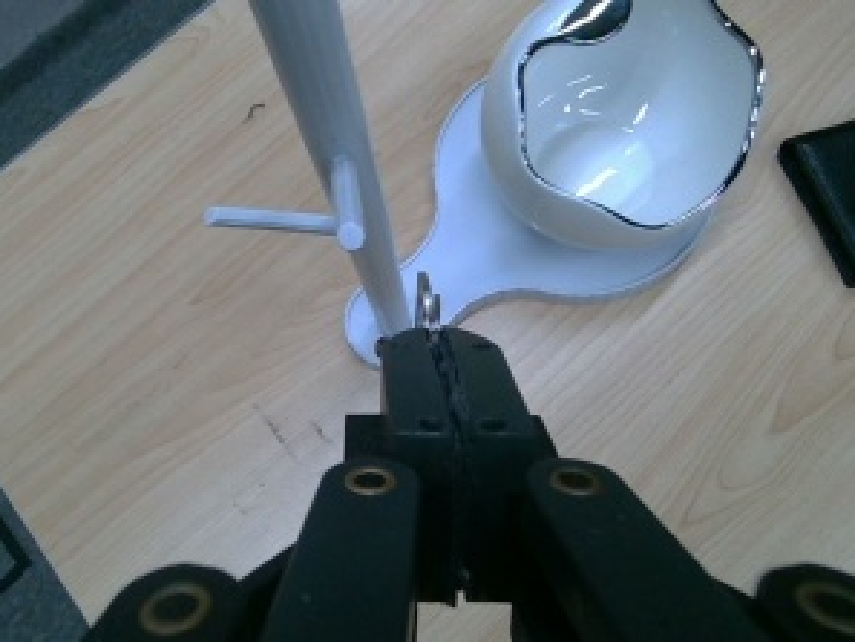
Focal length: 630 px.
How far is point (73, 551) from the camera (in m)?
0.360
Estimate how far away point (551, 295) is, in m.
0.358
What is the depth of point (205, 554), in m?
0.351
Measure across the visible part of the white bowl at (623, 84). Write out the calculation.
Real size ~ 13.4 cm
Edges: (482, 123), (755, 123)
Size in the image = 755 - 482 = 273 px
